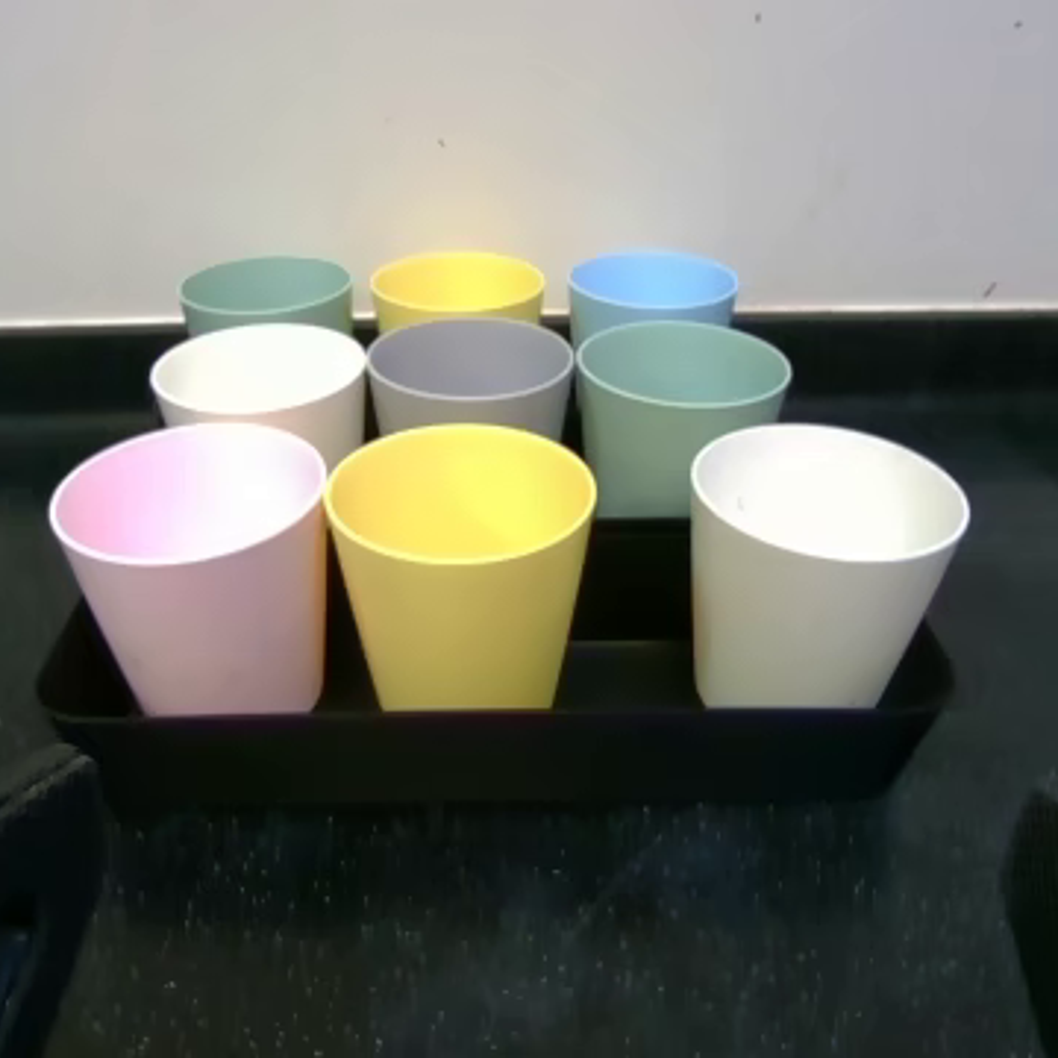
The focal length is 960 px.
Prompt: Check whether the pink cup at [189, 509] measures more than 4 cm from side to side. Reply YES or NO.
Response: YES

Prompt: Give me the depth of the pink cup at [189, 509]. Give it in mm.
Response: 290 mm

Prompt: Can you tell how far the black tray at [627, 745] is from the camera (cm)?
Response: 26.5 cm

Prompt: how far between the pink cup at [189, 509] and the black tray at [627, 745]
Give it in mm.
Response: 148 mm

